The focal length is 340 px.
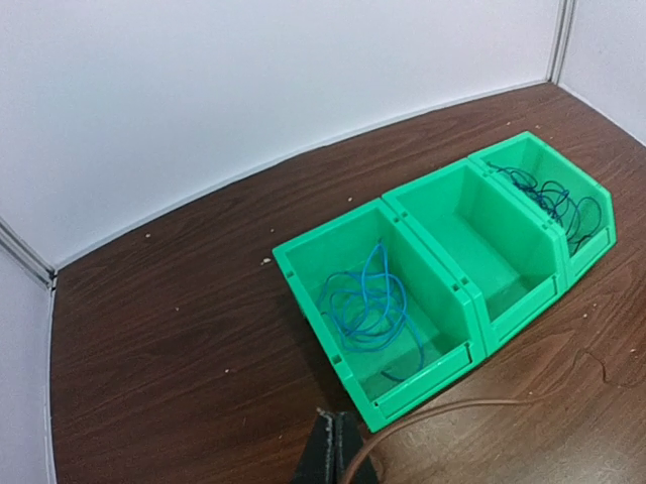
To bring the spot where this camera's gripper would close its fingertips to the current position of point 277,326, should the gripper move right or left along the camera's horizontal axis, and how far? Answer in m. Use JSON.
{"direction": "left", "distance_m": 0.059}

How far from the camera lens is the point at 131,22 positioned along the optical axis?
306 mm

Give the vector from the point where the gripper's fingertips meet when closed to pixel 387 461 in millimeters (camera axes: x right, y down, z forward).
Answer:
(47, 131, 163)

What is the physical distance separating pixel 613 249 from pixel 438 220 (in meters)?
0.250

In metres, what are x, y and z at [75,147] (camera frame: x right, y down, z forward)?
(-0.371, -0.150, 0.379)

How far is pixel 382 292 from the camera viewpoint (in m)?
0.357

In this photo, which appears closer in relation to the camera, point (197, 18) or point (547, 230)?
point (547, 230)

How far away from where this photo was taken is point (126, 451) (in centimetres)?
27.7

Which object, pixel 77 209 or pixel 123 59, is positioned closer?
pixel 123 59

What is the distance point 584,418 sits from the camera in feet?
0.784

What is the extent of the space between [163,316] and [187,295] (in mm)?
41

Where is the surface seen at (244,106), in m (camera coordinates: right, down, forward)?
(-0.129, -0.215, 0.462)

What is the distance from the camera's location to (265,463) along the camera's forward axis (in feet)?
0.874

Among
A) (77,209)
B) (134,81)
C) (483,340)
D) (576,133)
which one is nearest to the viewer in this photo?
(483,340)

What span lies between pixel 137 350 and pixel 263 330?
0.543 ft

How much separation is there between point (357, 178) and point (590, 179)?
314 mm

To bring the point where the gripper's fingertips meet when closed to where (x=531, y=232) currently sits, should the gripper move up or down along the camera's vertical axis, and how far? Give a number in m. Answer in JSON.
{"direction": "up", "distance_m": 0.072}

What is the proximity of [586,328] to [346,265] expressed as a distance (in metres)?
0.281

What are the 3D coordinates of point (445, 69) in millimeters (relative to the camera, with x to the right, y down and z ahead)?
(211, -338, 544)

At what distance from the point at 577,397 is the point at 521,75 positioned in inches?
26.69

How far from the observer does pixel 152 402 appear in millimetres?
311

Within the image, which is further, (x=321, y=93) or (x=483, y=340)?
(x=321, y=93)

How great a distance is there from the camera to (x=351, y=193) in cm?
46.0

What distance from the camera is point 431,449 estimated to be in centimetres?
25.7

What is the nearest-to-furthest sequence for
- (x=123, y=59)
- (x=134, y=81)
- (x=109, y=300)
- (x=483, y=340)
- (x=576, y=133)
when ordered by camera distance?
1. (x=483, y=340)
2. (x=123, y=59)
3. (x=134, y=81)
4. (x=109, y=300)
5. (x=576, y=133)

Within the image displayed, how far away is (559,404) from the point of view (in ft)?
0.836

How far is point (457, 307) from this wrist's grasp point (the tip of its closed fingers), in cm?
19.7
